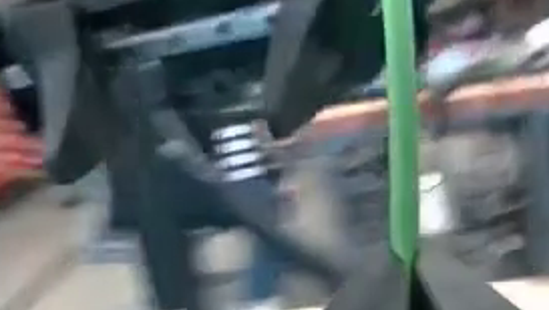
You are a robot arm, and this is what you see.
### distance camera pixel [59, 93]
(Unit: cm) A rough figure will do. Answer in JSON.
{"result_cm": 24}

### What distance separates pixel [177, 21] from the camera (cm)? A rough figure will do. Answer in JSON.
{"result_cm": 26}

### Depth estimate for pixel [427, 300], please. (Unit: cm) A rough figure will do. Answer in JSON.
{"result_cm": 8}

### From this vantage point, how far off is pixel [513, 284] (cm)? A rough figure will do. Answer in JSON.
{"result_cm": 60}

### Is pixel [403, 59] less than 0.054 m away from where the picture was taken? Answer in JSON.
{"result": false}

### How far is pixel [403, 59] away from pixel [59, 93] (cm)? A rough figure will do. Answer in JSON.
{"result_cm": 16}

